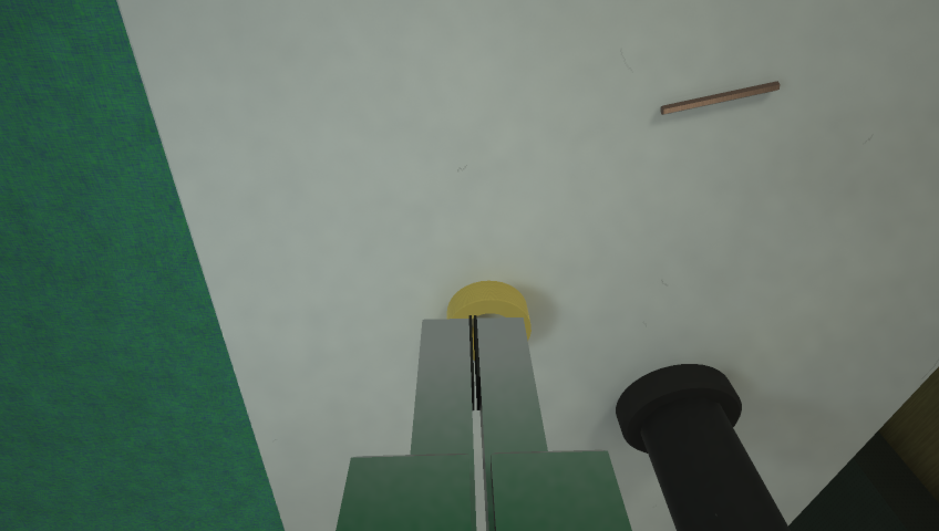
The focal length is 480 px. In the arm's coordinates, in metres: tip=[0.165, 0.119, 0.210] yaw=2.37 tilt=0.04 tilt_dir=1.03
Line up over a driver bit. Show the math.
Driver bit: pixel (720, 97)
Where the gripper would land: (462, 150)
Gap right in the image ≈ 0.127 m
Gap up in the image ≈ 0.026 m
Image right, in the arm's axes = (cos(yaw), sin(yaw)) = (cos(2.37), sin(2.37)) = (-0.717, 0.697)
Image up, in the arm's axes = (-sin(yaw), cos(yaw)) = (-0.697, -0.717)
Move = gap right · image right + gap up · image up = 0.127 · (-0.717, 0.697) + 0.026 · (-0.697, -0.717) = (-0.109, 0.070) m
Target = tip + move = (0.165, 0.119) + (-0.109, 0.070) = (0.056, 0.189) m
Distance to move = √((-0.109)² + 0.070²) = 0.130 m
Lined up before the move (within 0.02 m)? 0.130 ≥ 0.02, so no
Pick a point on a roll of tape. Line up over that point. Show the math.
Roll of tape: pixel (488, 301)
Where the gripper would land: (462, 150)
Gap right in the image ≈ 0.014 m
Gap up in the image ≈ -0.088 m
Image right, in the arm's axes = (cos(yaw), sin(yaw)) = (cos(2.37), sin(2.37)) = (-0.717, 0.697)
Image up, in the arm's axes = (-sin(yaw), cos(yaw)) = (-0.697, -0.717)
Move = gap right · image right + gap up · image up = 0.014 · (-0.717, 0.697) + (-0.088) · (-0.697, -0.717) = (0.051, 0.073) m
Target = tip + move = (0.165, 0.119) + (0.051, 0.073) = (0.216, 0.192) m
Distance to move = √(0.051² + 0.073²) = 0.089 m
Lined up before the move (within 0.02 m)? 0.089 ≥ 0.02, so no
